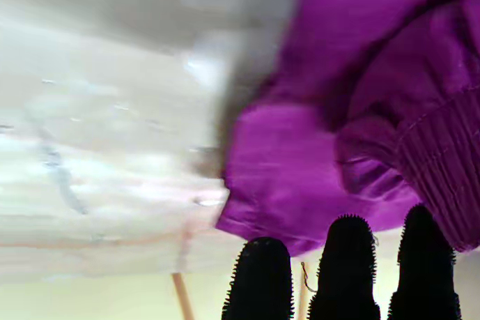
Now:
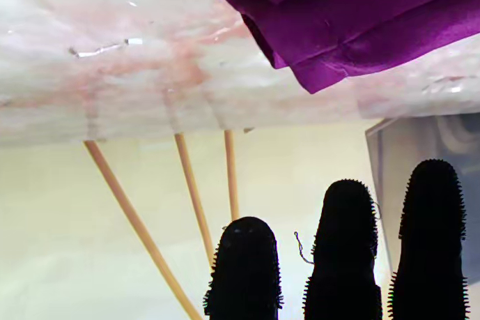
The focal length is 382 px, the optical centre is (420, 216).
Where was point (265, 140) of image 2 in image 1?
hidden
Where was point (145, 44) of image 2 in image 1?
hidden
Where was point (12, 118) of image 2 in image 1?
[117, 252]
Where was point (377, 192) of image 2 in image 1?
out of view
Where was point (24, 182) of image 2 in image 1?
[105, 309]
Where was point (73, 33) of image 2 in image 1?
[206, 183]
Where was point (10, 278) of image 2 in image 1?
out of view
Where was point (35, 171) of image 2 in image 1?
[119, 297]
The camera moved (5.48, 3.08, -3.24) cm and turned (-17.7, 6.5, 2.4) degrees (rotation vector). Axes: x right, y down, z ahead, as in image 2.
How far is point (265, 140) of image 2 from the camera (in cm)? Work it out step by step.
Same point in image 1: hidden, so can't triangulate
Depth by eye ≈ 60.1 cm
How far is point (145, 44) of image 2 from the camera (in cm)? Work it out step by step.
Same point in image 1: hidden, so can't triangulate
Depth by eye ≈ 24.7 cm
